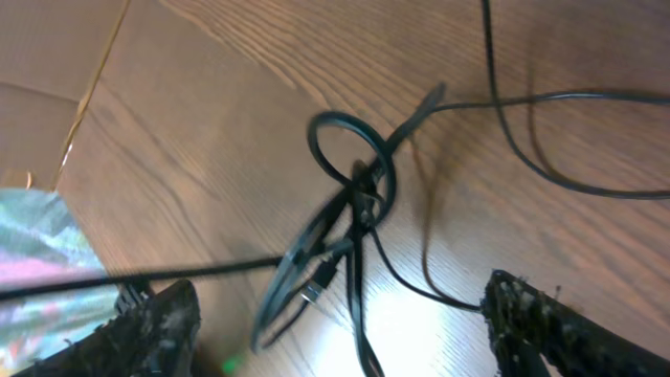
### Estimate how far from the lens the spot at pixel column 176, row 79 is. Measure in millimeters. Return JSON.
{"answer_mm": 541}

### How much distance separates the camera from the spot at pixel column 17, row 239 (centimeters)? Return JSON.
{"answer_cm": 74.8}

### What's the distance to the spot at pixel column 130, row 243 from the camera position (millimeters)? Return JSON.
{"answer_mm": 571}

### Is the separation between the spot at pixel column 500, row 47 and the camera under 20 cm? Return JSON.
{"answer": false}

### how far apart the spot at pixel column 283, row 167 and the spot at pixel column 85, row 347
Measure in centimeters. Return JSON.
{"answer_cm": 36.4}

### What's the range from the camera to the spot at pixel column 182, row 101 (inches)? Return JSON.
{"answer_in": 20.8}

